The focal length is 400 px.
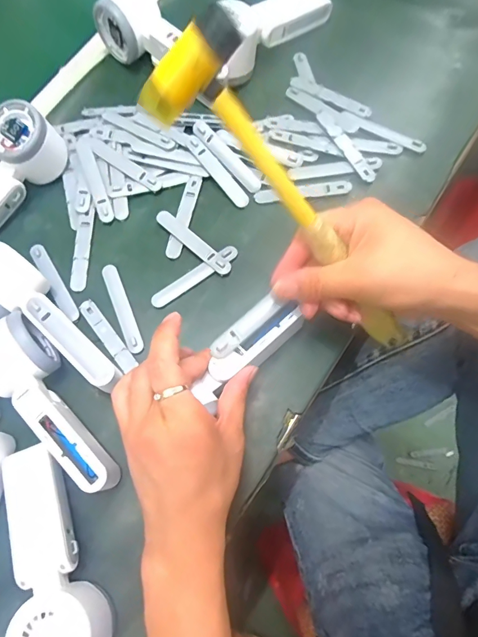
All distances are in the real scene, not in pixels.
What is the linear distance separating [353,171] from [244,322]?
0.710 feet

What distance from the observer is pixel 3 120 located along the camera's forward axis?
39.8 centimetres

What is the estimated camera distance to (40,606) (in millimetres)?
244

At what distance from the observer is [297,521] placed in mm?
468

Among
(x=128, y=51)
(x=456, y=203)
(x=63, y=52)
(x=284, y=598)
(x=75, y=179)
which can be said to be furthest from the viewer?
(x=63, y=52)

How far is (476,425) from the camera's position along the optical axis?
1.360 ft

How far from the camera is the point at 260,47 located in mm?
472

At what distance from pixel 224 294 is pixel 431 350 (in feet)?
0.702

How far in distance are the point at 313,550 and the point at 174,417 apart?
0.308 m

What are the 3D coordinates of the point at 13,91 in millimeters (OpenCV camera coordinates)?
(-706, -697, 1324)

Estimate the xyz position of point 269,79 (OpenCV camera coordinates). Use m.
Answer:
(0.033, -0.262, 0.487)

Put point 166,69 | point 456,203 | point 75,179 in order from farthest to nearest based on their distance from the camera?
point 456,203 → point 75,179 → point 166,69

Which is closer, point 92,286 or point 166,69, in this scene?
point 166,69

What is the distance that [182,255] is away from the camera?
0.398m

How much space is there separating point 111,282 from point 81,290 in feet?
0.099

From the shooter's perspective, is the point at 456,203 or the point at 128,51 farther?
the point at 456,203

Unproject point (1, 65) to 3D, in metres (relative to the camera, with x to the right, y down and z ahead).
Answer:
(-0.710, -0.742, 1.273)

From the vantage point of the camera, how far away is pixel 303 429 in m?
0.455

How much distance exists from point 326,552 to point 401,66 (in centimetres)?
54.9

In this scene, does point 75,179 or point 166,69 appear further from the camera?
point 75,179

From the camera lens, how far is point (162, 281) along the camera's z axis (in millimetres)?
389

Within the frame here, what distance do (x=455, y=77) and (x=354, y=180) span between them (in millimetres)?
173

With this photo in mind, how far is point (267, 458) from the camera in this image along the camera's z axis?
0.324 metres
